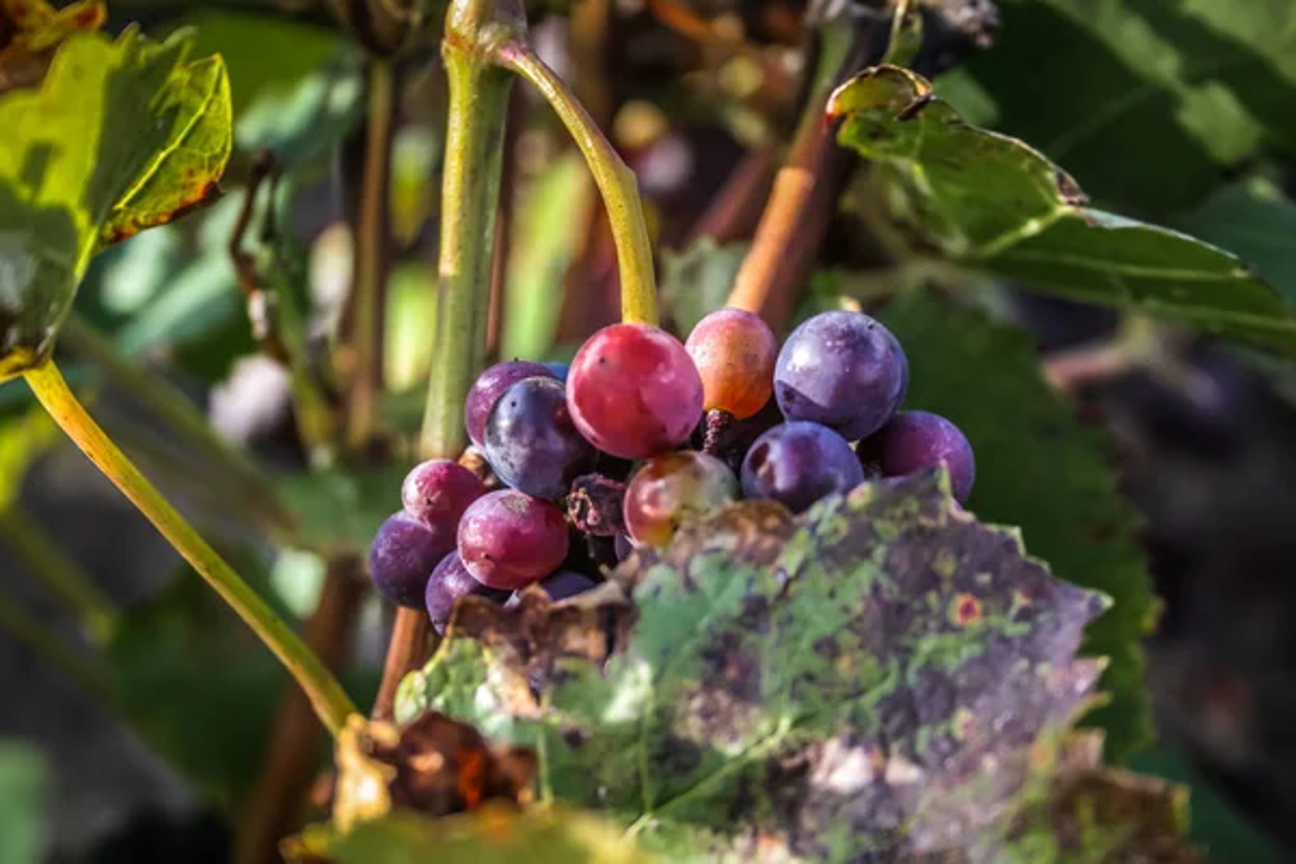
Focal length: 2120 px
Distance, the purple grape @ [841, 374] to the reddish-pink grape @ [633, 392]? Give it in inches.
0.9 inches.
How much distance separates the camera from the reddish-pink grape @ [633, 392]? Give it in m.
0.207 metres.
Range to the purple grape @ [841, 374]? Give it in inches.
8.5 inches.
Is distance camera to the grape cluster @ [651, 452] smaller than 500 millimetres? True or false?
True.
